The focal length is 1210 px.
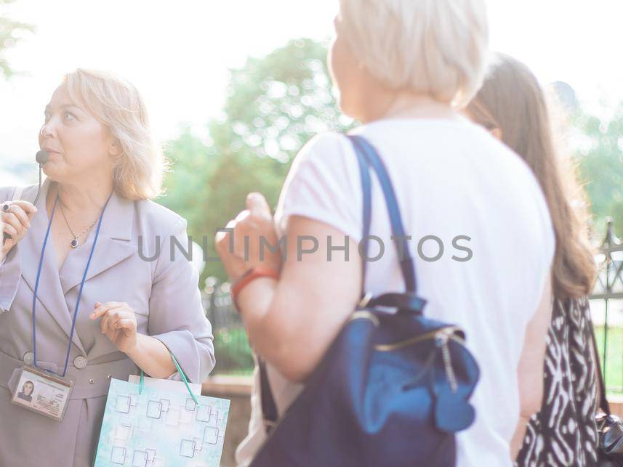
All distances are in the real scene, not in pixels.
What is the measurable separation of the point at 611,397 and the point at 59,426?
3536 millimetres

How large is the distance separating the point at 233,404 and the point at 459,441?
11.4m

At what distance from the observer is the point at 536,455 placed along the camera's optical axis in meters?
2.79

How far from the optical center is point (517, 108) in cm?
293

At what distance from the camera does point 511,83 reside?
294 cm

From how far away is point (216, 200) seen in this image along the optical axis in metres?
31.7

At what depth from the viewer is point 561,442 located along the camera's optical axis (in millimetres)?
2828

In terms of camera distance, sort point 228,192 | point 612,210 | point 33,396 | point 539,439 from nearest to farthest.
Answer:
point 539,439
point 33,396
point 228,192
point 612,210

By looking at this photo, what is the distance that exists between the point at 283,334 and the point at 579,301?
1.24m

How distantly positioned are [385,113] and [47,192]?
199 centimetres

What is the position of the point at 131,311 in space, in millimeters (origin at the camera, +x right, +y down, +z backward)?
(-537, 233, -3617)

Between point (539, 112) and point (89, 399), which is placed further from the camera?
point (89, 399)

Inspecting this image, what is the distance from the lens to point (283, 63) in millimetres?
35889

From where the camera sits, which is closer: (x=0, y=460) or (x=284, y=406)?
(x=284, y=406)

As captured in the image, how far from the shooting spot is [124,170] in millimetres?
3882

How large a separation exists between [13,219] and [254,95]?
31.9 metres

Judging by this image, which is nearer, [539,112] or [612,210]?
[539,112]

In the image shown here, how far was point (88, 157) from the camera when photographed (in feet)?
12.5

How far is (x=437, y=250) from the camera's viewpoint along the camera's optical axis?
2.02 meters

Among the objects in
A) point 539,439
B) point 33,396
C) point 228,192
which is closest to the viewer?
point 539,439

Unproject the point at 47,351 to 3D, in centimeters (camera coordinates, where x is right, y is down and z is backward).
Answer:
(-79, 36, -363)

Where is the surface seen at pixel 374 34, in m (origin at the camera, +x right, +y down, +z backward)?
(0.11, -0.34, -2.09)

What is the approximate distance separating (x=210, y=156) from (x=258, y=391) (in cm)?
3038
